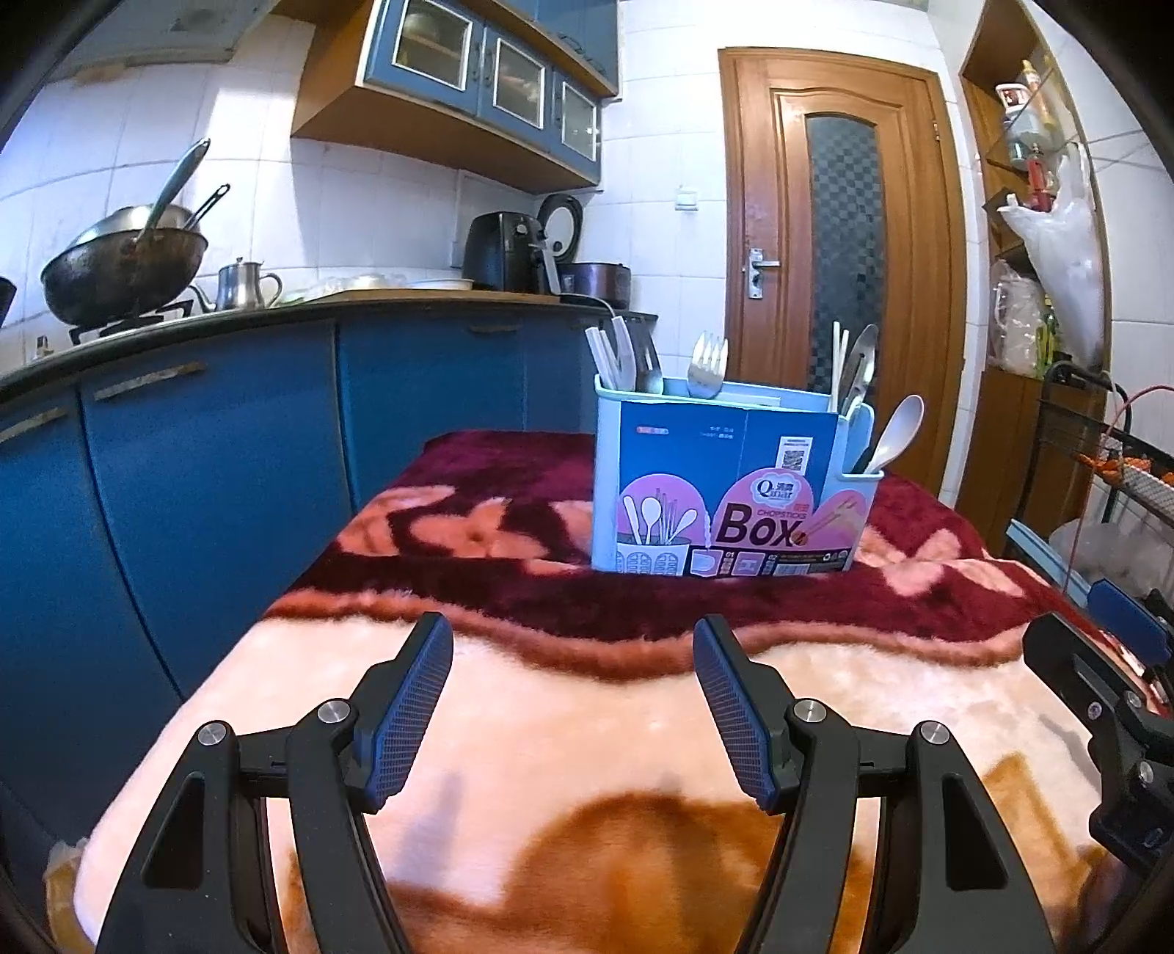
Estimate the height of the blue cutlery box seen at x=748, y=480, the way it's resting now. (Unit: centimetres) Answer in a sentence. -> The blue cutlery box seen at x=748, y=480 rises 10.1cm from the table.
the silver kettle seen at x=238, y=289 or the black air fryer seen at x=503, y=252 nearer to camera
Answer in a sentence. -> Comparing the silver kettle seen at x=238, y=289 with the black air fryer seen at x=503, y=252, the nearer to the camera is the silver kettle.
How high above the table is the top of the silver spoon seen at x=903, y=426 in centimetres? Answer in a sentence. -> The top of the silver spoon seen at x=903, y=426 is 11.2cm above the table.
